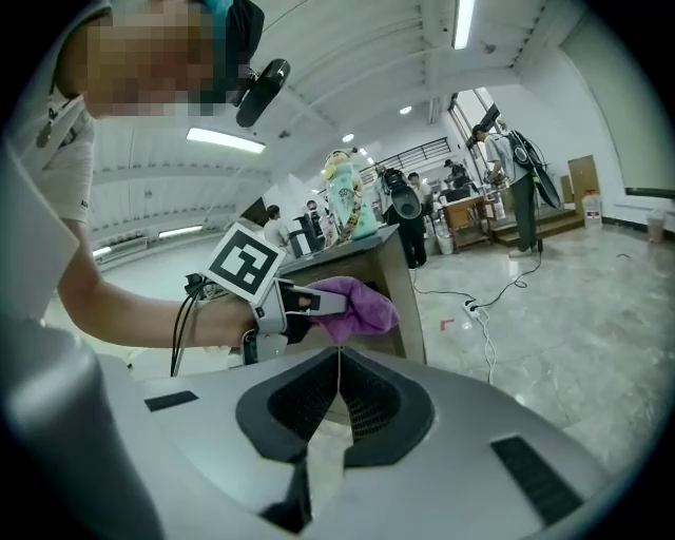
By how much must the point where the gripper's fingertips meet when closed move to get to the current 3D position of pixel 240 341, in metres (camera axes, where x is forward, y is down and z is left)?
(0.052, 0.028, 0.105)

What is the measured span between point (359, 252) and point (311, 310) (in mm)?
113

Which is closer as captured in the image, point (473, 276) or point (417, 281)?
point (473, 276)

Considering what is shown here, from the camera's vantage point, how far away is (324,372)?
0.088 metres

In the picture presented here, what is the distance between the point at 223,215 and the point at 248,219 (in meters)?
0.935

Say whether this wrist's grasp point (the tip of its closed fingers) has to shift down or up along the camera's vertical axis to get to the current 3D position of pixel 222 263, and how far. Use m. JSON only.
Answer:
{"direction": "up", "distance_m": 0.060}

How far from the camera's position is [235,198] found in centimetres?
368.1

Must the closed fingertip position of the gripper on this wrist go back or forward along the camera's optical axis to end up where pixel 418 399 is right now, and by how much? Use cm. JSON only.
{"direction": "back", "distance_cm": 5.6}

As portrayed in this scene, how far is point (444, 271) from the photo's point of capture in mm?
1726

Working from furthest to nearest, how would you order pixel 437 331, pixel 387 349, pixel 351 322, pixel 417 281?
pixel 417 281
pixel 437 331
pixel 387 349
pixel 351 322

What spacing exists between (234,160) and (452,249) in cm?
409.3

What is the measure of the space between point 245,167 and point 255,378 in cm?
373.0

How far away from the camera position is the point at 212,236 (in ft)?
14.497

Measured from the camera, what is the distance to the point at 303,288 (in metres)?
0.188

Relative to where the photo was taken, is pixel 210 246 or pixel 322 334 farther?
pixel 210 246

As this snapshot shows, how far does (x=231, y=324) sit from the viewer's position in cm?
15.3

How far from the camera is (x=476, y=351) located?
642 mm

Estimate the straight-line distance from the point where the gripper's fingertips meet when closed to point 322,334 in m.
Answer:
0.258

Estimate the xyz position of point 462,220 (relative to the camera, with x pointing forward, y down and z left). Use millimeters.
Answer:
(1947, -719, -1796)

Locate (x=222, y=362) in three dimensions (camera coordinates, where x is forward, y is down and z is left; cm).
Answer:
(146.4, 106.7, 135.5)

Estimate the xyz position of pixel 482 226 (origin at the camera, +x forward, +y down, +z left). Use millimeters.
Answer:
(1963, -687, -2236)

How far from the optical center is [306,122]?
2118 millimetres

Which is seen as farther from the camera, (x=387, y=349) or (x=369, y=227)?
(x=369, y=227)

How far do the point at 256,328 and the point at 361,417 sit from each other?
0.133m

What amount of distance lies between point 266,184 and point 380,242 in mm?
4191

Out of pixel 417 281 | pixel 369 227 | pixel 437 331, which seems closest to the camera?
pixel 369 227

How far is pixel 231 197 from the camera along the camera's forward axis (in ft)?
11.542
